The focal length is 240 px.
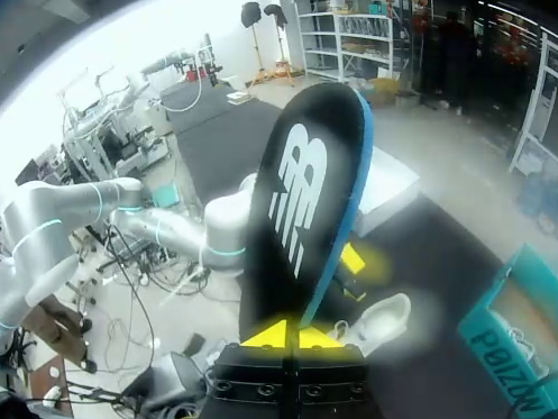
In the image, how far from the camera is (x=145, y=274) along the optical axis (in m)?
1.685

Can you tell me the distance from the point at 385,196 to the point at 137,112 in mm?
4331

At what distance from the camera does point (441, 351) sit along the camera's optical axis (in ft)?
1.295

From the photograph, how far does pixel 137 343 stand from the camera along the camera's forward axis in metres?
1.287

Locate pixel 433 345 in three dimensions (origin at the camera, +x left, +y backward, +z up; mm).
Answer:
(-373, -412, -321)

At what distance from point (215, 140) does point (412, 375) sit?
140.4 centimetres

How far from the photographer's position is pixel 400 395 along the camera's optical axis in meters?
0.353

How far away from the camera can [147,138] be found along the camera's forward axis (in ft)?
11.849

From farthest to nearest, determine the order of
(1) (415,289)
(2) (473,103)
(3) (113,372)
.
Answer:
(2) (473,103) → (3) (113,372) → (1) (415,289)

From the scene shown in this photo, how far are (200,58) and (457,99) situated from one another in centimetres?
370.9

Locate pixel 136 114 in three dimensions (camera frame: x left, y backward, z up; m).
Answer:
(2.543, -3.432, 1.757)

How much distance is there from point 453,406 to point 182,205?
2245mm

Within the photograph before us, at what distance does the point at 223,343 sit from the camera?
3.727 feet

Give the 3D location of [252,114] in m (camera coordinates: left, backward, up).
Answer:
(0.187, -1.506, 0.645)

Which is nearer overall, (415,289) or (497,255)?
(415,289)

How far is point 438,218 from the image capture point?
2.177 feet

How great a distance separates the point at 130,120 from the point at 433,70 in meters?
5.072

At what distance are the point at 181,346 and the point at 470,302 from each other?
1.535m

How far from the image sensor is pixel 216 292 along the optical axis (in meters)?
1.488

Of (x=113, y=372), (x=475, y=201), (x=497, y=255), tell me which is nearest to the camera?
(x=113, y=372)

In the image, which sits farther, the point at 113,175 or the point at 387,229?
the point at 113,175

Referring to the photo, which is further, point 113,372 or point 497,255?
point 497,255

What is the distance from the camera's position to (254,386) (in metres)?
0.065
